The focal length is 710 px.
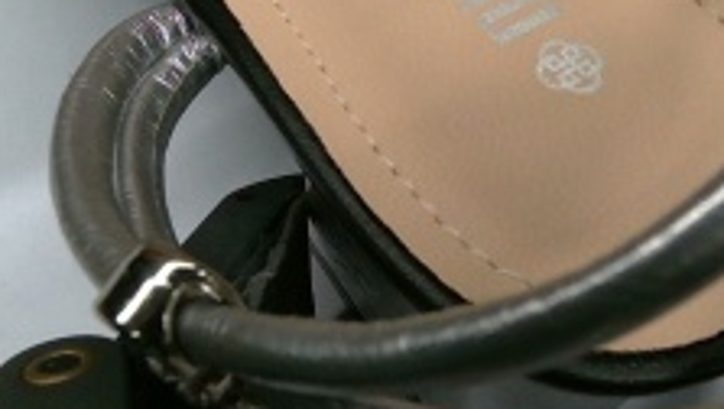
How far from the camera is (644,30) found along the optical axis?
0.07 m

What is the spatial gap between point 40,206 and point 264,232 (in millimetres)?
64

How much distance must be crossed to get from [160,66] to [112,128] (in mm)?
10

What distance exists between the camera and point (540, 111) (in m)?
0.07

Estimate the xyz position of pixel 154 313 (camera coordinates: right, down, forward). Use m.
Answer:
(-0.016, 0.009, 0.060)

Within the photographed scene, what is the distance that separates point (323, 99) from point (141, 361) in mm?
31

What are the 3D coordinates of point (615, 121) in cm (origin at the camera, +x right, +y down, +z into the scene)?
(2.6, -0.8, 6.9)

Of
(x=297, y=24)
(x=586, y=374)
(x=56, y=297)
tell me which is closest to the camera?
(x=586, y=374)

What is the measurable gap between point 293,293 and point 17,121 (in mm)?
82

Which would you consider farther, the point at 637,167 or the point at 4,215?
the point at 4,215

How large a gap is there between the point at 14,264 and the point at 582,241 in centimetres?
9.7

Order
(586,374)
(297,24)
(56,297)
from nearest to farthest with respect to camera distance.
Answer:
(586,374), (297,24), (56,297)

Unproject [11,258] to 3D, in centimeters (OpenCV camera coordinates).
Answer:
(-5.6, 0.9, 12.4)

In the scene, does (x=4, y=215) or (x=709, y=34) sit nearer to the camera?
(x=709, y=34)

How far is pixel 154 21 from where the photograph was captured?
0.273 feet

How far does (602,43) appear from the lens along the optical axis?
0.243 ft

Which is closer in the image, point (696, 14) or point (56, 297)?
point (696, 14)

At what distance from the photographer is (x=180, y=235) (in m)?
0.11

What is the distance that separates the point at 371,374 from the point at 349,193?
0.02 metres

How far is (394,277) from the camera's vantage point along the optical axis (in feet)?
0.22

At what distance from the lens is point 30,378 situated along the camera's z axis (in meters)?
0.07

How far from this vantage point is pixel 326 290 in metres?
0.10

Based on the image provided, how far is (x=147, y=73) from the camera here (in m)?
0.08
